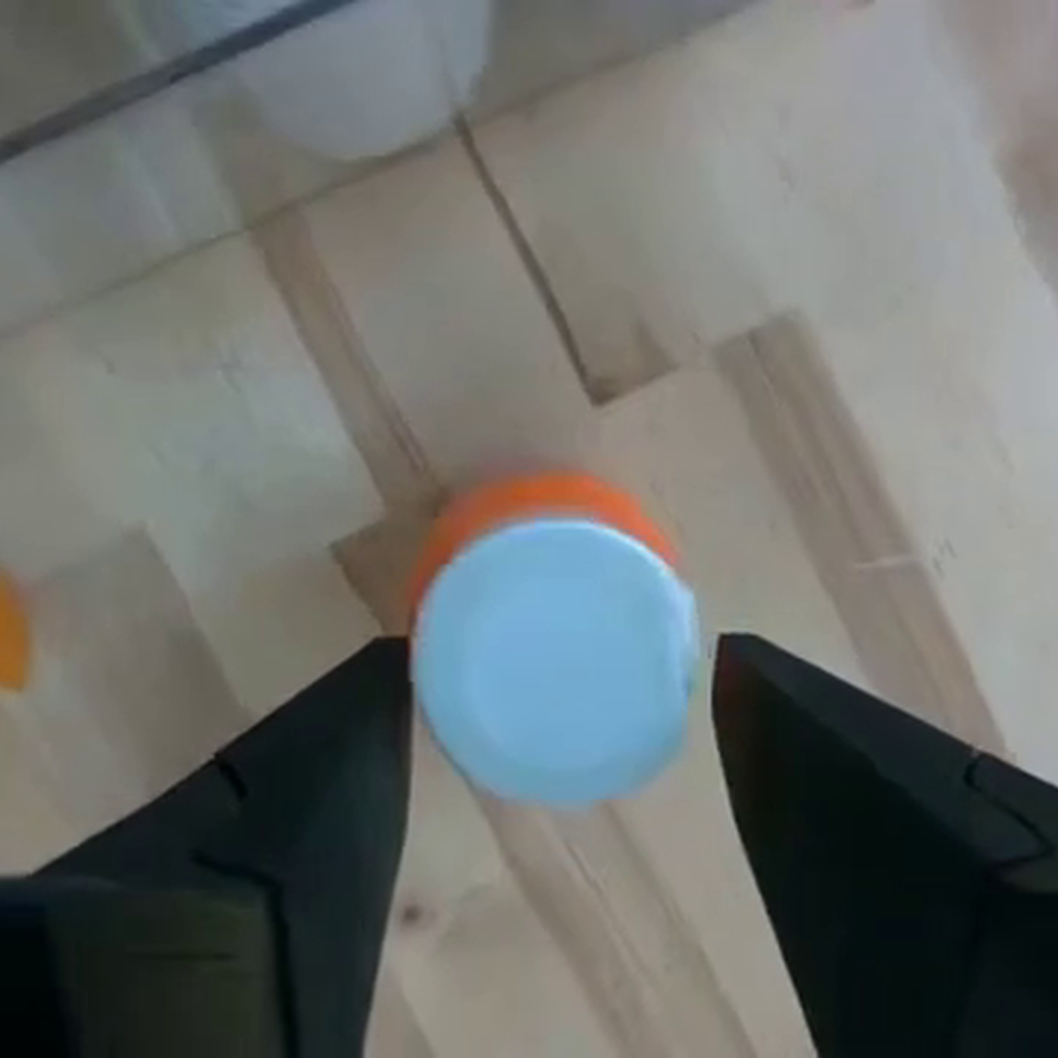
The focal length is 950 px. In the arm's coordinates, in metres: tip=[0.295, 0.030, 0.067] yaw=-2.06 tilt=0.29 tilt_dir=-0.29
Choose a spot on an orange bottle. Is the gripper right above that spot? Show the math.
Orange bottle: at (553, 653)
Spot straight below the gripper: (588, 684)
Offset right in the picture ≈ -0.004 m
Offset up in the picture ≈ 0.007 m
Picture right, in the arm's axes = (cos(yaw), sin(yaw)) = (cos(-2.06), sin(-2.06)) = (-0.470, -0.883)
Picture up, in the arm's axes = (-sin(yaw), cos(yaw)) = (0.883, -0.470)
Move = offset right * picture right + offset up * picture up = -0.004 * (-0.470, -0.883) + 0.007 * (0.883, -0.470) = (0.008, 0.000) m
Target = tip + move = (0.295, 0.030) + (0.008, 0.000) = (0.303, 0.030) m
Distance to move = sqrt(0.008^2 + 0.000^2) = 0.008 m
Lined up (within 0.02 m)? 0.008 < 0.02, so yes
